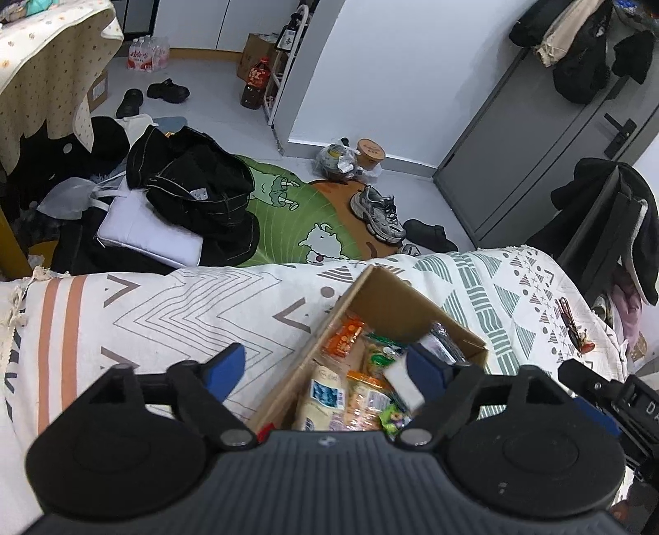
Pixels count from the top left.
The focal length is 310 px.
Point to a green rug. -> (297, 218)
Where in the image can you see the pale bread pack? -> (323, 397)
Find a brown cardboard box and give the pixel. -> (396, 301)
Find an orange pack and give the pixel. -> (344, 336)
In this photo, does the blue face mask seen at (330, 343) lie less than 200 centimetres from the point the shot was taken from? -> can't see any blue face mask
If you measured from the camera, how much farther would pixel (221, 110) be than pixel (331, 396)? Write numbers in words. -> one hundred six centimetres
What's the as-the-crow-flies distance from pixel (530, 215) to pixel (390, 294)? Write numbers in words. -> one hundred twenty-three centimetres
